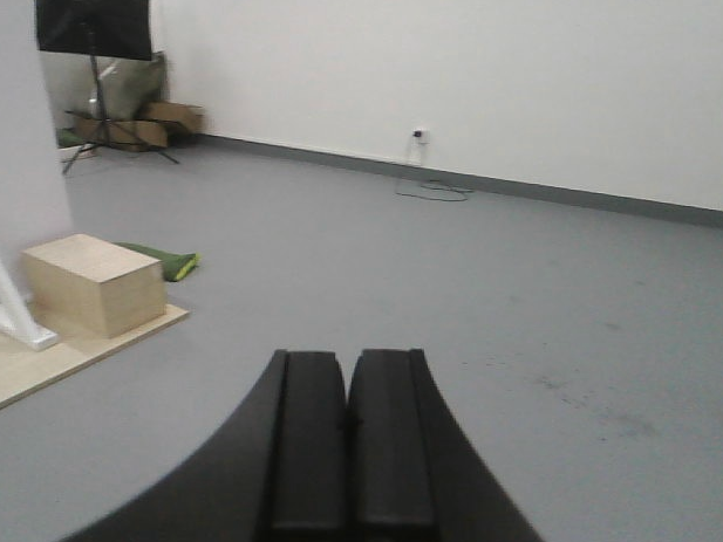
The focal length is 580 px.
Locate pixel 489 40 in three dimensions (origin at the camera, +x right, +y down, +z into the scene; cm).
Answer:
(72.6, -131.4, 327.3)

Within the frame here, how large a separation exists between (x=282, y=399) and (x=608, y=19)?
10.908 ft

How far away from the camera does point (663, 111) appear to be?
2.934 metres

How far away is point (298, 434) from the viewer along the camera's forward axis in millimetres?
105

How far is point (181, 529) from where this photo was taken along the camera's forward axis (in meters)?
0.078

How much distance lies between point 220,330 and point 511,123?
2185mm

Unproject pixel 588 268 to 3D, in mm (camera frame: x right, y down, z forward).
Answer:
(930, -11, 2411)

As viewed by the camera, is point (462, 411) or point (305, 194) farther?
point (305, 194)

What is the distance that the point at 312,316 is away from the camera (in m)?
2.104

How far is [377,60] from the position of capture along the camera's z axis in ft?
12.339

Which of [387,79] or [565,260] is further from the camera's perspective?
[387,79]

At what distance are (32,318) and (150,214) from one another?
1283 mm

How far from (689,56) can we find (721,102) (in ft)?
0.874

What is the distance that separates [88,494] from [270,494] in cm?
145.8

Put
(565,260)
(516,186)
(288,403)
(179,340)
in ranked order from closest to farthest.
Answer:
1. (288,403)
2. (179,340)
3. (565,260)
4. (516,186)

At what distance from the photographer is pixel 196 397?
5.488 ft

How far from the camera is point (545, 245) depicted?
2.671m

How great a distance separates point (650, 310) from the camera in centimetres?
206.5

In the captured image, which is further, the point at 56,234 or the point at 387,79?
the point at 387,79

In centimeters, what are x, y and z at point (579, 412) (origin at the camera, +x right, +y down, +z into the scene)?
(56.7, 36.8, 155.5)

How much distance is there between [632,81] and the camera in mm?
2957

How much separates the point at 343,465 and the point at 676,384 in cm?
182.1

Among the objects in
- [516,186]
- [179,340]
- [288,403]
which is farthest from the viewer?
[516,186]
